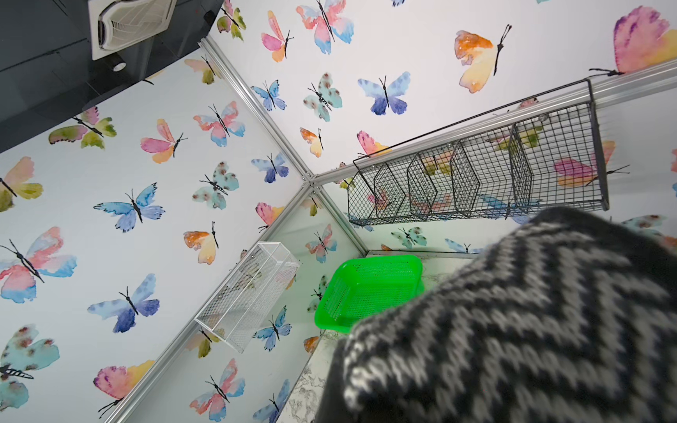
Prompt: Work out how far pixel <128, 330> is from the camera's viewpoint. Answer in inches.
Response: 27.1 in from the camera.

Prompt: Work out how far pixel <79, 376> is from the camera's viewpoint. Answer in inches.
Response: 24.6 in from the camera.

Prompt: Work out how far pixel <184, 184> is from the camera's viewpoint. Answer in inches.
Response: 31.4 in from the camera.

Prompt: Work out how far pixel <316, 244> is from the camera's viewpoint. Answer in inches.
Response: 42.2 in from the camera.

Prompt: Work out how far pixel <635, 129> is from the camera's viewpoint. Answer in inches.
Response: 16.9 in from the camera.

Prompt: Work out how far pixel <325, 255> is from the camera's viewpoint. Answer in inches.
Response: 43.1 in from the camera.

